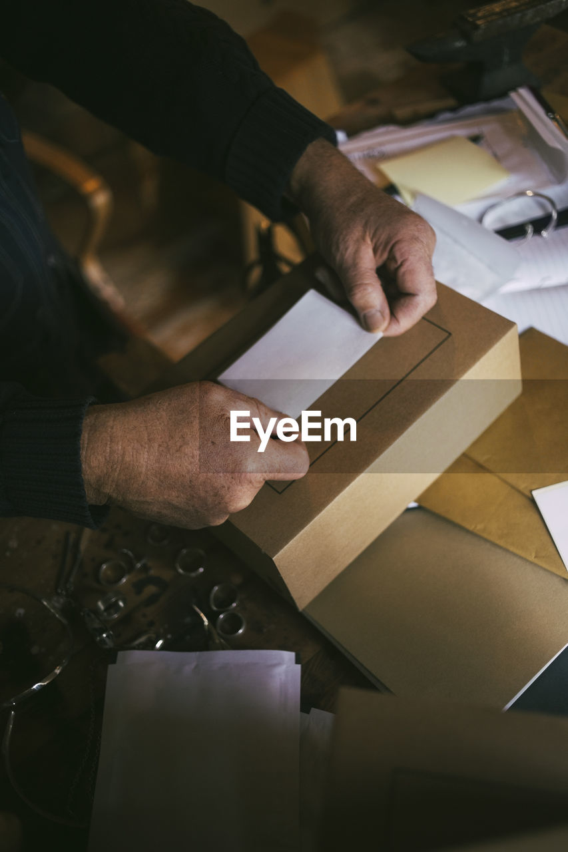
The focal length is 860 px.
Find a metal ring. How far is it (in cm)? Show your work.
Position in the image: (528, 225)
Edges: (487, 208), (557, 216)
Span in pixels = √((557 − 487)² + (216 − 208)²) = 70 px
True span ≈ 6.4 cm
Distance from the camera = focal length × true span / span in pixels = 860 × 6.4 / 70 = 78.6 cm
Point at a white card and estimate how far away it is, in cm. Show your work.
Position in the image: (300, 355)
Edges: (240, 392), (357, 320)
Span in pixels = √((357 − 240)² + (392 − 320)²) = 137 px
True span ≈ 10.5 cm
Distance from the camera = focal length × true span / span in pixels = 860 × 10.5 / 137 = 65.9 cm
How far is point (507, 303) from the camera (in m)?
0.757
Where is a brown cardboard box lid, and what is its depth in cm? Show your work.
Position in the image: (387, 430)
Edges: (244, 556), (487, 310)
Span in pixels = √((487 − 244)² + (556 − 310)²) = 346 px
True span ≈ 25.5 cm
Distance from the camera = focal length × true span / span in pixels = 860 × 25.5 / 346 = 63.4 cm
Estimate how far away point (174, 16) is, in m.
0.758
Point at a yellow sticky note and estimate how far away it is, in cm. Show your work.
Position in the image: (447, 170)
Edges: (380, 169), (508, 172)
Span in pixels = √((508 − 380)² + (172 − 169)²) = 128 px
True span ≈ 12.7 cm
Distance from the camera = focal length × true span / span in pixels = 860 × 12.7 / 128 = 85.3 cm
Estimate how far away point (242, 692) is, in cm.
60.0
